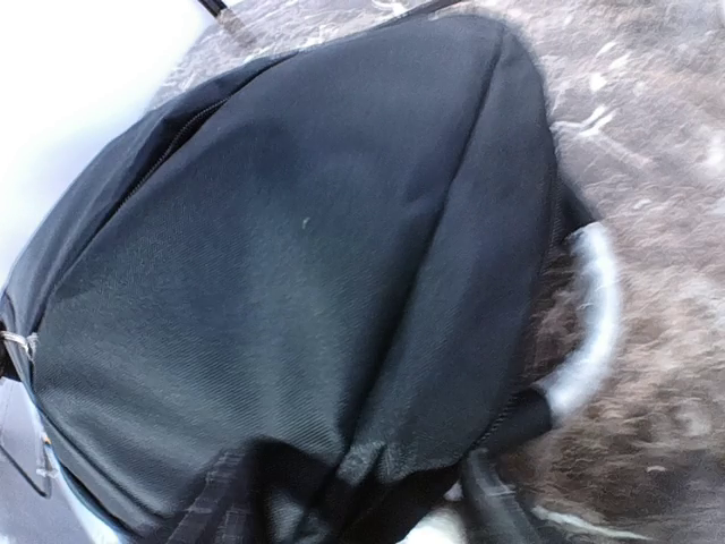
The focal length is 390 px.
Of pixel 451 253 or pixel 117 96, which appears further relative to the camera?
pixel 117 96

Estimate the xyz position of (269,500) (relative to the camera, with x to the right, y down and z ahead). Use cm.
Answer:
(-2.1, 5.8, 8.6)

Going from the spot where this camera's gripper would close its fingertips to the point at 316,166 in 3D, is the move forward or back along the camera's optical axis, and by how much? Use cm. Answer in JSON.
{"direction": "forward", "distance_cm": 2.3}

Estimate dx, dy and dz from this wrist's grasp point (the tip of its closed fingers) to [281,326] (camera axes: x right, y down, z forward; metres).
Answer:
(-0.019, -0.038, 0.005)

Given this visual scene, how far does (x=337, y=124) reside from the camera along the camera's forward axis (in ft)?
0.410

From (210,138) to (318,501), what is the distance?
121mm

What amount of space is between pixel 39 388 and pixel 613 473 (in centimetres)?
23.3

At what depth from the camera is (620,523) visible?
0.119 metres

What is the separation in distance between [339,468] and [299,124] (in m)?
0.108

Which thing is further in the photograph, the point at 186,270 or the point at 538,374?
the point at 538,374

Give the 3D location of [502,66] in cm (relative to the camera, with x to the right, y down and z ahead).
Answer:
(5.6, -7.8, 12.4)

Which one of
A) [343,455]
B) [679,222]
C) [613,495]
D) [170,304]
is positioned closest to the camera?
[343,455]

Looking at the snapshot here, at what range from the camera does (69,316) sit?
0.342 ft

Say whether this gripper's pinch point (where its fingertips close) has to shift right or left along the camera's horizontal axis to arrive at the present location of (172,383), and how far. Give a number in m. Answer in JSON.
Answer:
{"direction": "left", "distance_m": 0.051}

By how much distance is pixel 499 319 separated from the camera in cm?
9.2

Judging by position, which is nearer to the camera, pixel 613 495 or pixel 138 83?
pixel 613 495

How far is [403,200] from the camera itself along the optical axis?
10.4cm

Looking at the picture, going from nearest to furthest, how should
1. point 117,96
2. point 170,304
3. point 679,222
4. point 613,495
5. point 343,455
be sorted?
point 343,455, point 170,304, point 613,495, point 679,222, point 117,96

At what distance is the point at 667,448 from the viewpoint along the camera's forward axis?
12.2 centimetres

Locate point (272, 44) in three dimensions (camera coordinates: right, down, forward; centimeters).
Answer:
(-10.7, -30.6, 45.2)

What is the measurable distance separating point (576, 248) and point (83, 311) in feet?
0.721

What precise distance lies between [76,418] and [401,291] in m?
0.112

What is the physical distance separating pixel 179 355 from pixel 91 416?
0.139 ft

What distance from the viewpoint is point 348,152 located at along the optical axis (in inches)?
4.61

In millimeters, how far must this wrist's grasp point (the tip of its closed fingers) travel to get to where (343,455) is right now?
15

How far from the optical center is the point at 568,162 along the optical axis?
0.200 meters

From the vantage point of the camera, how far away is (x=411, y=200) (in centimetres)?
10.4
